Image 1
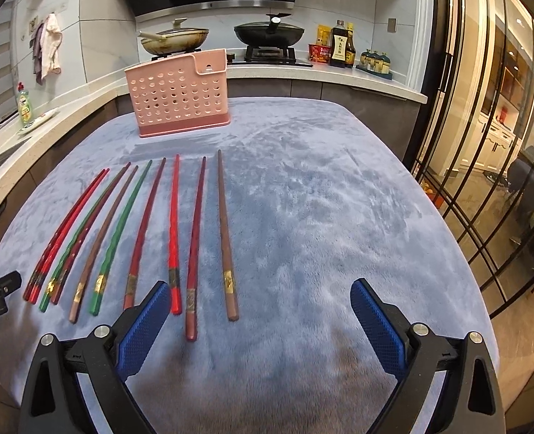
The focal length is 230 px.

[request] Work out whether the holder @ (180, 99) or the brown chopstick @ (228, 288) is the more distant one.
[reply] The holder
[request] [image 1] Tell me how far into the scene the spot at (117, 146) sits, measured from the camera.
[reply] Approximately 36.0 centimeters
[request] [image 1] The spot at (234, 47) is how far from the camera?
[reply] Approximately 103.2 centimeters
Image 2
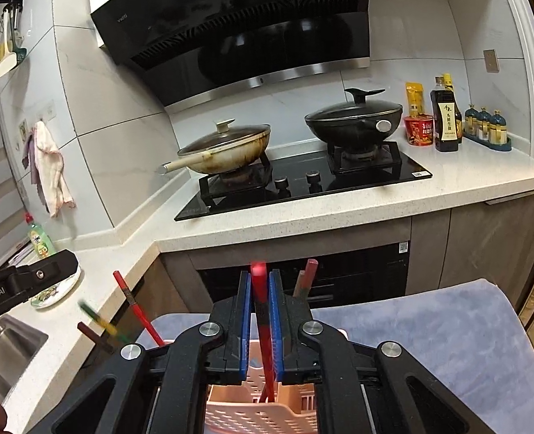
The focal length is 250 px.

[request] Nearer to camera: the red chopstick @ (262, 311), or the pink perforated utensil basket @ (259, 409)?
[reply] The red chopstick
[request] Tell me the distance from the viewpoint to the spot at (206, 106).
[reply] Approximately 103.4 centimeters
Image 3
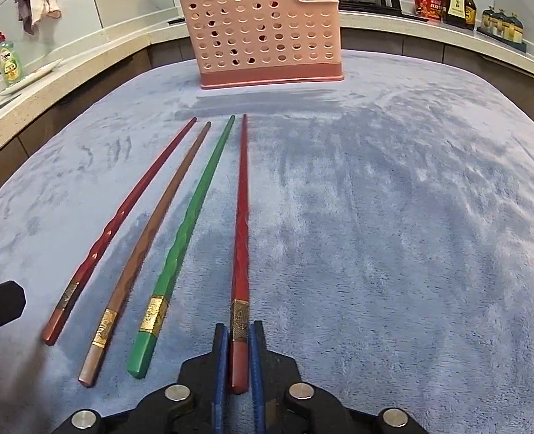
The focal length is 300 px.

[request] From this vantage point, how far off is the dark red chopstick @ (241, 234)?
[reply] Approximately 16.3 centimeters
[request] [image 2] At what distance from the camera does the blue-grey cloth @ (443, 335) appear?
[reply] Approximately 26.9 centimeters
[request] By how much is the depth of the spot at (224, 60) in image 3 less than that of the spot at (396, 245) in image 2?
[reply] 24.3 centimeters
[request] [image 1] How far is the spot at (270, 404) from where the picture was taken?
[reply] Approximately 10.4 centimeters
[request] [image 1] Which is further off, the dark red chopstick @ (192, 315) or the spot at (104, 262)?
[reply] The spot at (104, 262)
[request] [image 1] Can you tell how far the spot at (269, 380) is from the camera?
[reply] Approximately 11.7 centimeters
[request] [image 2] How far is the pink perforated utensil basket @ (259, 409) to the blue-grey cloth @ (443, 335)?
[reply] Approximately 28.3 centimeters
